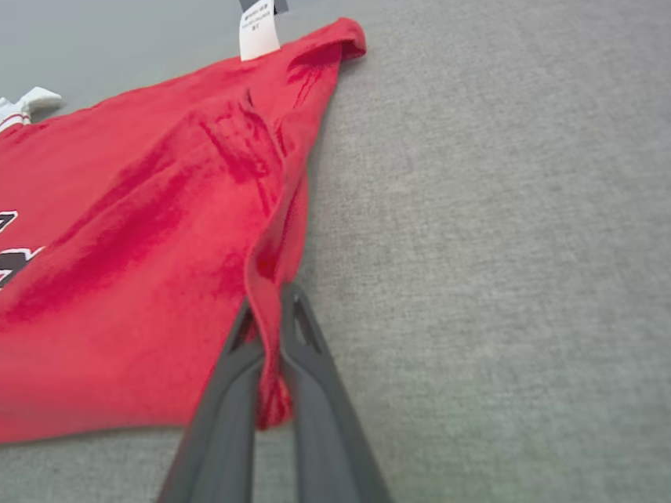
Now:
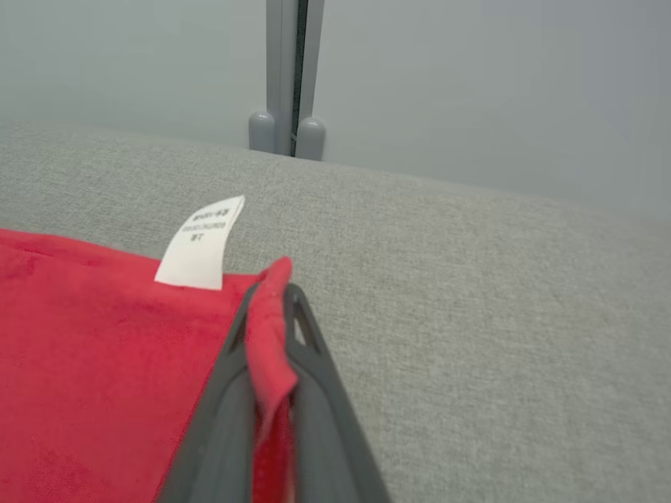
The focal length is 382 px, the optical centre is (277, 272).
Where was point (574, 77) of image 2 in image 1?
out of view
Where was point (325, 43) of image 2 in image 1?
out of view
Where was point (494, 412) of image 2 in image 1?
[457, 50]
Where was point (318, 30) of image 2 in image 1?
out of view
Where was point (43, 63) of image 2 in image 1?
[58, 75]
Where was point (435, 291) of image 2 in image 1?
[396, 14]
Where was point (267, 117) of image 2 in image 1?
hidden
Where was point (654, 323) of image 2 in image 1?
out of view
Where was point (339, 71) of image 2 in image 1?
out of view
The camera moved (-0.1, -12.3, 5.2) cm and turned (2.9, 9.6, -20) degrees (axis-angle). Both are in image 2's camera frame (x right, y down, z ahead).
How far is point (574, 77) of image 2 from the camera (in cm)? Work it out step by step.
Match in image 1: out of view, so can't triangulate
Estimated depth ≈ 40.2 cm
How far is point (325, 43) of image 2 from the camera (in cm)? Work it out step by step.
Match in image 1: out of view, so can't triangulate
Estimated depth ≈ 44.2 cm
